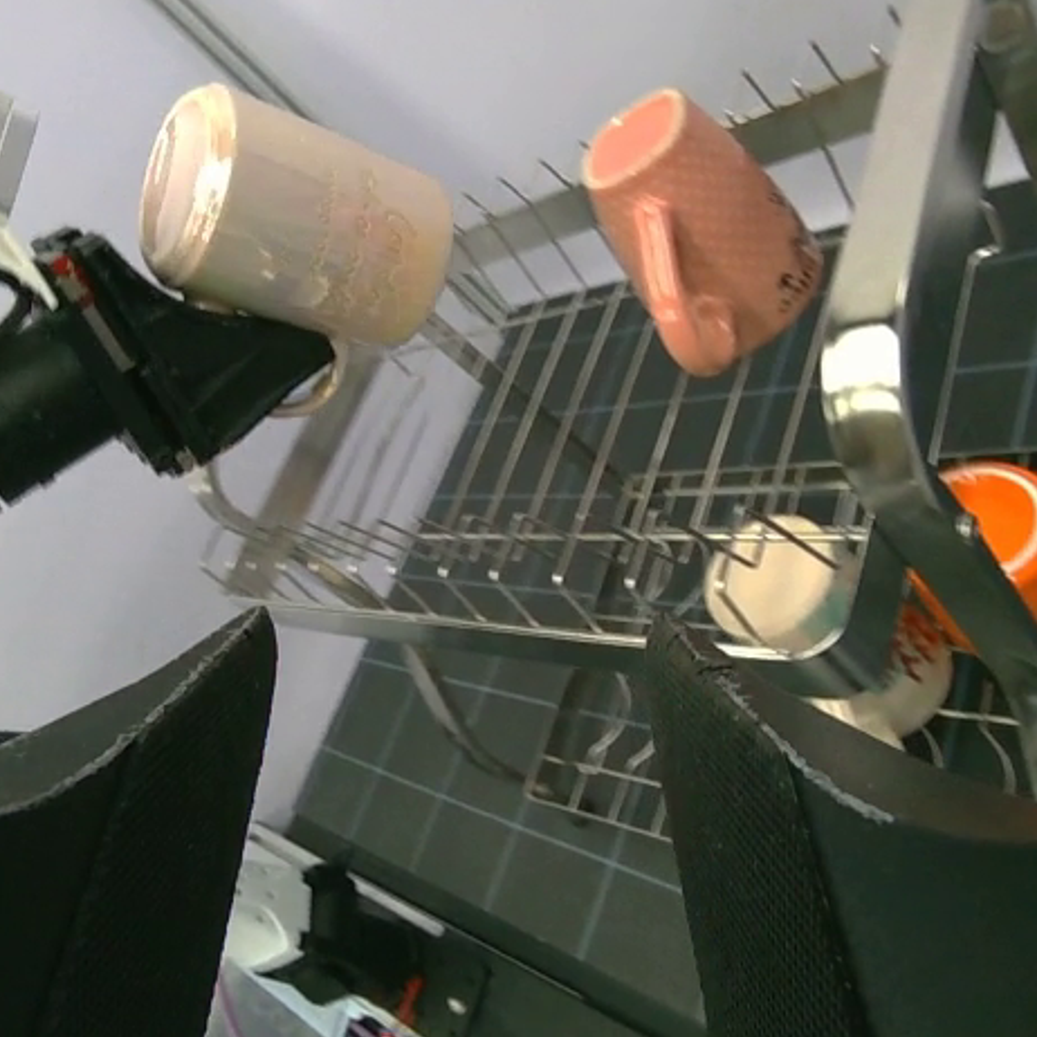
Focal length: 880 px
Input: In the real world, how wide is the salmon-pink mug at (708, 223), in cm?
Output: 6.1
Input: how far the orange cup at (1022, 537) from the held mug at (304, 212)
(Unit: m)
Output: 0.386
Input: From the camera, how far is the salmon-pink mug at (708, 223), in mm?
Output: 312
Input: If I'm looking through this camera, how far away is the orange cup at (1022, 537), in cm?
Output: 44.7
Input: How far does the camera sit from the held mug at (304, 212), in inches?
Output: 14.0
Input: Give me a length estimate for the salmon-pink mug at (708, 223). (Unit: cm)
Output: 10.1
